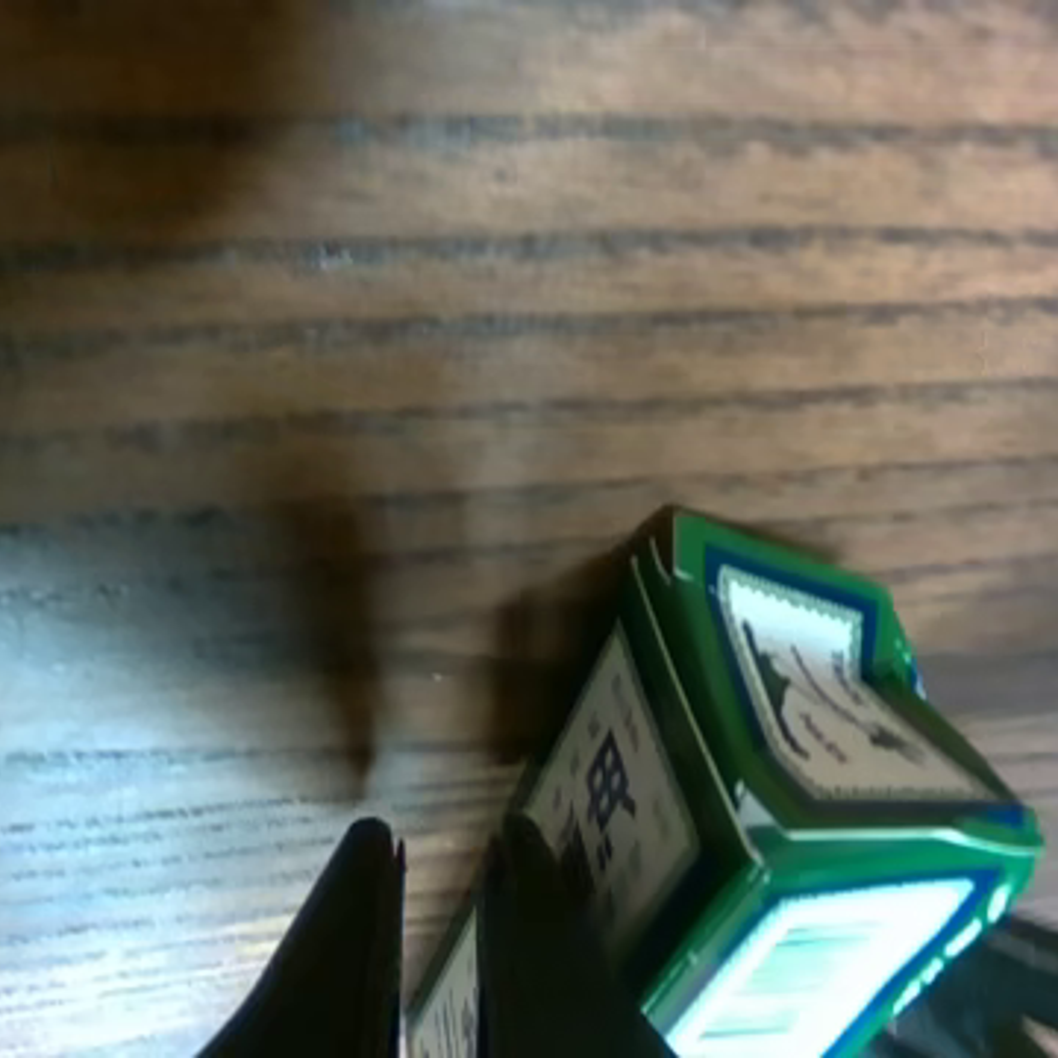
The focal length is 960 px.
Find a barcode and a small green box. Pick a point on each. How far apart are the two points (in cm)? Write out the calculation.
Barcode: pixel (830, 944), depth ~ 7.2 cm
Small green box: pixel (792, 836), depth ~ 6.6 cm
Difference across the image ~ 1.2 cm
Depth difference = 7.2 - 6.6 = 0.6 cm
Straight-line distance = sqrt(difference across the image**2 + depth difference**2) = sqrt(1.2**2 + 0.6**2) = 1.3 cm
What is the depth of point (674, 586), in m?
0.082
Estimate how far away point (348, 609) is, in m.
0.080
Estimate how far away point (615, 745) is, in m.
0.085
